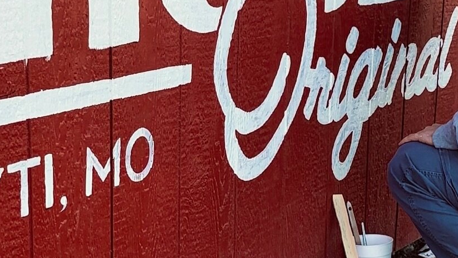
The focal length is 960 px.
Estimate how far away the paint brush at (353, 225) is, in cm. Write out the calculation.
Opposite edges: (347, 200), (359, 244)
True span across the line of sight ≈ 16.0 cm
Span in pixels = √((359 − 347)² + (244 − 200)²) = 46 px
Distance = focal length × true span / span in pixels = 960 × 16.0 / 46 = 333.9 cm
